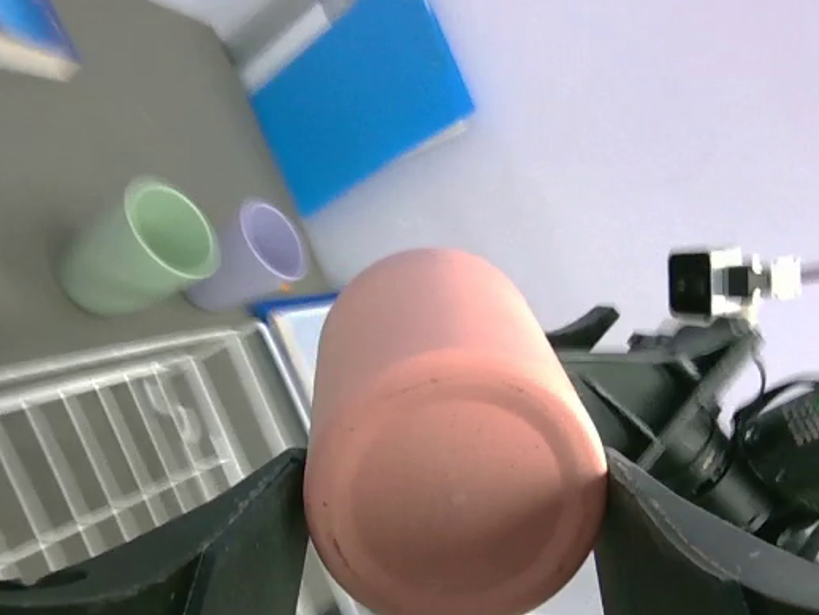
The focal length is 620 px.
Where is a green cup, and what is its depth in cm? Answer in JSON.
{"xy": [118, 254], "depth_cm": 45.0}
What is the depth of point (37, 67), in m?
0.538
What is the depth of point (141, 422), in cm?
50.7
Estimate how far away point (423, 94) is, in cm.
76.3
